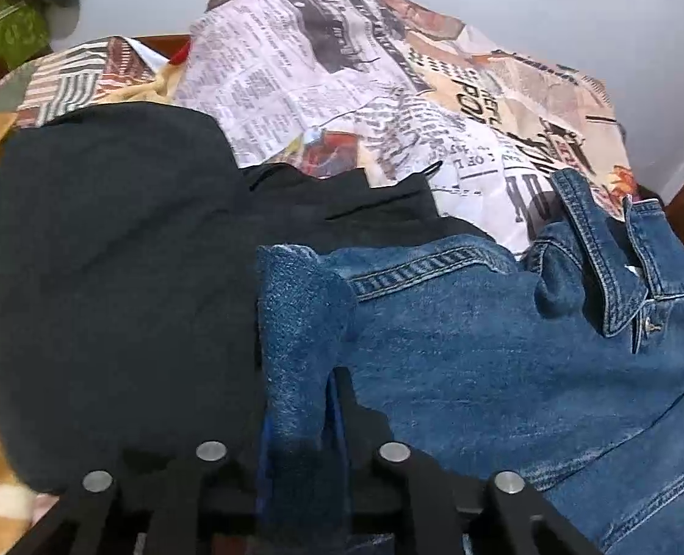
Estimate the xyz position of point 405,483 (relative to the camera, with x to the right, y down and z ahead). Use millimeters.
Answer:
(14, 42, 69)

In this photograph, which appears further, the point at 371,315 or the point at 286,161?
the point at 286,161

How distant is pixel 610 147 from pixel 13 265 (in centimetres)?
78.4

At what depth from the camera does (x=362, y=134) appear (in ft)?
1.094

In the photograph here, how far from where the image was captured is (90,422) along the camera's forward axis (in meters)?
0.107

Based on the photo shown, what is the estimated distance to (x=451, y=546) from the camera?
5.0 centimetres

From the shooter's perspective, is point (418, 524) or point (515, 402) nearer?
point (418, 524)

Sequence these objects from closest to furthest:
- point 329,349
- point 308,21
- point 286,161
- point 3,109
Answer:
point 329,349 < point 286,161 < point 308,21 < point 3,109

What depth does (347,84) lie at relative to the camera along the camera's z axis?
0.355 m

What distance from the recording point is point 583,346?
170 millimetres

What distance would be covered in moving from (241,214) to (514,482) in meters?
0.186

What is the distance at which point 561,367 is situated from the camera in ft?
0.520

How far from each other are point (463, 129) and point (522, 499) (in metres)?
0.313

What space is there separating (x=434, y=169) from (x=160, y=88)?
0.352m

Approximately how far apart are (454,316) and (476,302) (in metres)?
0.015

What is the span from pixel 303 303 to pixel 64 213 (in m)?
0.143

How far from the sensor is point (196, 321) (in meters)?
0.128

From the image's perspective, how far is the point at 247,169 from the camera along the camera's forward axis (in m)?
0.290

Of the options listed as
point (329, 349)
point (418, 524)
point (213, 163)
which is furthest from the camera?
point (213, 163)

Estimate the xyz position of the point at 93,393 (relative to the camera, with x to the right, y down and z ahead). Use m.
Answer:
(-0.089, 0.042, 0.110)

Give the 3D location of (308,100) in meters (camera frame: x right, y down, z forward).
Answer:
(-0.029, -0.168, 0.328)

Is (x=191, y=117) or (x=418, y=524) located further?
(x=191, y=117)

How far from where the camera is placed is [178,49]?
1.871ft
